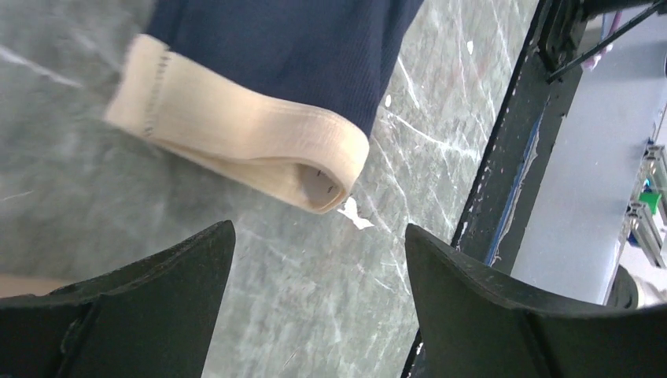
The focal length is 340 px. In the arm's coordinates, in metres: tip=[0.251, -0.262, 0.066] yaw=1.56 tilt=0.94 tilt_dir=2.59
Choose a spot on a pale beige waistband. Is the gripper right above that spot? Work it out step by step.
Pale beige waistband: pixel (276, 143)
Spot straight below the gripper: (264, 210)
Offset right in the image ~ -0.007 m (as if seen from straight overhead; perspective puts the point's pixel right of the landing spot)
Offset up in the image ~ 0.038 m
Image right, in the arm's axes = (cos(yaw), sin(yaw)) = (cos(1.56), sin(1.56)) = (0.011, 1.000)
Image up, in the arm's axes = (-sin(yaw), cos(yaw)) = (-1.000, 0.011)
Move = offset right * image right + offset up * image up = -0.007 * (0.011, 1.000) + 0.038 * (-1.000, 0.011) = (-0.038, -0.007) m
Target = tip + move = (0.251, -0.262) + (-0.038, -0.007) = (0.213, -0.269) m
Distance to move = sqrt((-0.038)**2 + (-0.007)**2) = 0.039 m
Lined up (within 0.02 m)? 0.039 >= 0.02, so no
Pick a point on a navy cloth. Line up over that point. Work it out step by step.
Navy cloth: pixel (309, 51)
Spot straight below the gripper: (264, 210)
Offset right in the image ~ 0.017 m
Offset up in the image ~ 0.086 m
Image right, in the arm's axes = (cos(yaw), sin(yaw)) = (cos(1.56), sin(1.56)) = (0.011, 1.000)
Image up, in the arm's axes = (-sin(yaw), cos(yaw)) = (-1.000, 0.011)
Move = offset right * image right + offset up * image up = 0.017 * (0.011, 1.000) + 0.086 * (-1.000, 0.011) = (-0.086, 0.018) m
Target = tip + move = (0.251, -0.262) + (-0.086, 0.018) = (0.165, -0.244) m
Distance to move = sqrt((-0.086)**2 + 0.018**2) = 0.088 m
Lined up before moving (within 0.02 m)? 0.088 >= 0.02, so no
